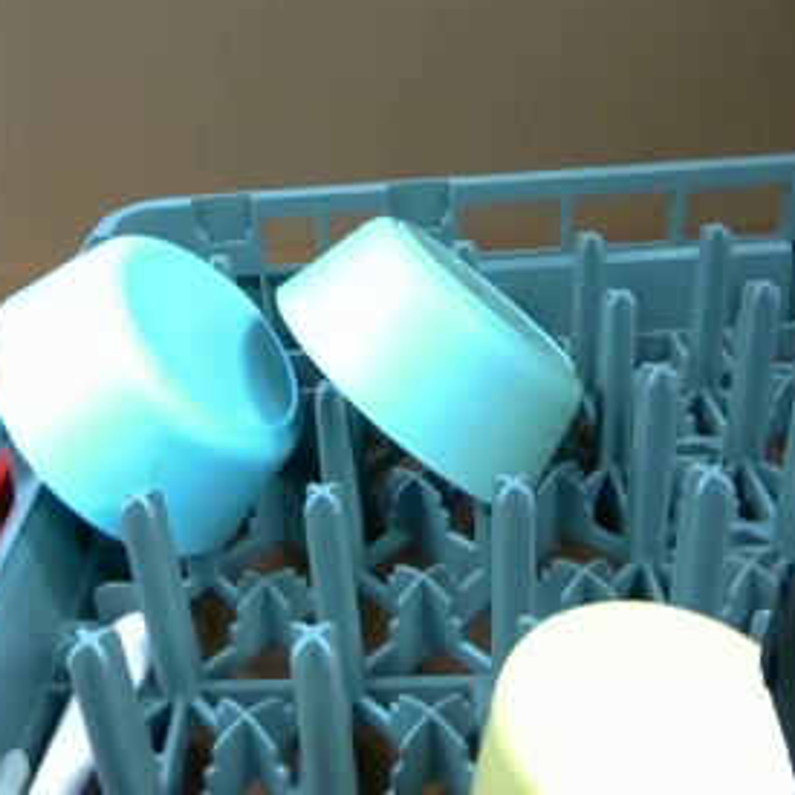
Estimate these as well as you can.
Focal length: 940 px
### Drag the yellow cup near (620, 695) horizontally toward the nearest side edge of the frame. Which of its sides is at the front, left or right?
Right.

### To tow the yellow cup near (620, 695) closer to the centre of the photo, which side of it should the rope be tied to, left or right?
Left.

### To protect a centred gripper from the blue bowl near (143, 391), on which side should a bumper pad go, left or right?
Left.

